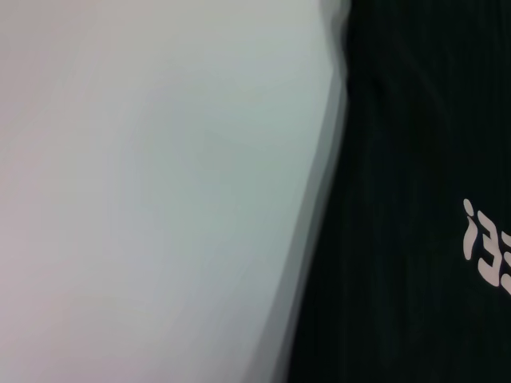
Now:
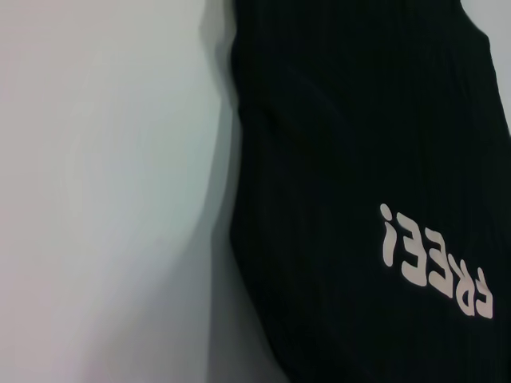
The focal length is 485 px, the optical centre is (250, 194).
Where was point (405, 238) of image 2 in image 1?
[484, 236]
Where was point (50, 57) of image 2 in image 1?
out of view
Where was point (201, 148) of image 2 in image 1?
[313, 110]
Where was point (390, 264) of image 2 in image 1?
[468, 258]
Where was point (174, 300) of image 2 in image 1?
[282, 245]
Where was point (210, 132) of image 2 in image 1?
[322, 98]
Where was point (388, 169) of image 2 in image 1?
[473, 166]
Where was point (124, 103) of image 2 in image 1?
[255, 55]
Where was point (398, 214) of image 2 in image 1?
[479, 212]
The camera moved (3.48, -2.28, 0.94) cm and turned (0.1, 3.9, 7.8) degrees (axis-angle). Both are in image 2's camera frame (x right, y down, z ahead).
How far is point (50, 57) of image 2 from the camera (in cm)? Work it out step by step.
Same point in image 1: out of view, so can't triangulate
Depth by eye ≈ 20.4 cm
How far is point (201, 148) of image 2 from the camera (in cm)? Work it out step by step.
Same point in image 1: (313, 110)
Lens distortion: small
Without the rotation = (313, 110) rotated by (-0.1, -3.9, -7.8) degrees = (268, 106)
Disparity in x = 268 - 201 = 67 px
Pixels from centre = 268 - 250 = 18 px
Depth = (focal length * move right - pixels from centre * move ahead) / disparity = (485 * 3.48 - 18 * 0.94) / 67 = (1687.8 - 16.92) / 67 = 1670.88 / 67 = 24.9 cm
